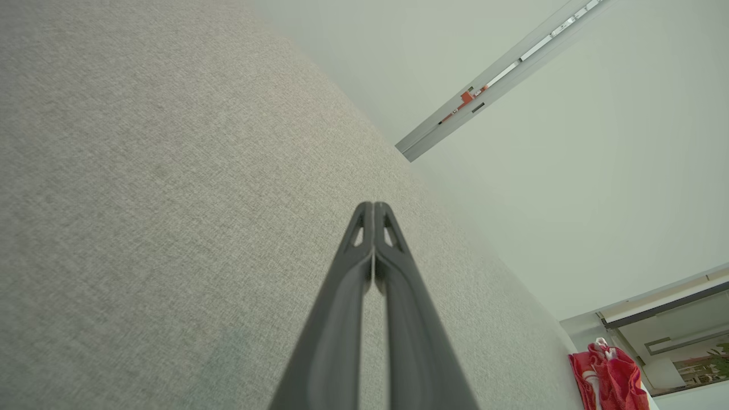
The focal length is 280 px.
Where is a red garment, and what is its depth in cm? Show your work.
Pixel: (606, 370)
Endpoints: (579, 388), (638, 369)
Apparent size = sqrt((638 - 579)^2 + (388 - 369)^2) = 62 px
True size ≈ 9.7 cm
Distance = focal length * true size / apparent size = 280 * 9.7 / 62 = 43.8 cm
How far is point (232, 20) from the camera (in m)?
0.317
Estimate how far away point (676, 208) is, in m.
0.770
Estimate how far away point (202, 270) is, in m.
0.155
